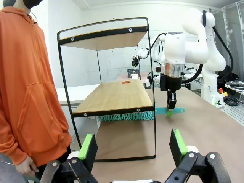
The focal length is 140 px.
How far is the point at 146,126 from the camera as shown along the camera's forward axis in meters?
0.542

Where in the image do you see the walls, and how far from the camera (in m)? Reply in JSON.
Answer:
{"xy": [68, 15], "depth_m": 2.354}

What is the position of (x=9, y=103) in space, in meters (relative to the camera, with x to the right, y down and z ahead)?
(-0.349, 0.032, 0.324)

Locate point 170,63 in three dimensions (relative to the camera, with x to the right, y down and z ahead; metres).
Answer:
(0.187, -0.116, 0.502)

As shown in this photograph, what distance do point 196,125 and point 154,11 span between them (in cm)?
355.4

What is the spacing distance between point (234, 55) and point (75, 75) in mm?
3690

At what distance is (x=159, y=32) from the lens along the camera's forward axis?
10.759 feet

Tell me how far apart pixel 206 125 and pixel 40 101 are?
0.638 m

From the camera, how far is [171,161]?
329 mm

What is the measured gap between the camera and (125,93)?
1.440ft

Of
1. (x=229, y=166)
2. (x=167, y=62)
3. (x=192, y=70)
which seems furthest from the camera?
(x=192, y=70)

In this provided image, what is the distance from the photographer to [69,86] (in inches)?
92.20

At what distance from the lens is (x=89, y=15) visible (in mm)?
3159

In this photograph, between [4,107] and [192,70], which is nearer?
[4,107]

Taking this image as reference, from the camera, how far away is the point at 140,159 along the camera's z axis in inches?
14.07

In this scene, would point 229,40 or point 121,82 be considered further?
point 229,40

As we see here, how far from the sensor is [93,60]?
3.490 metres

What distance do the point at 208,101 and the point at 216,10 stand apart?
380.8 cm
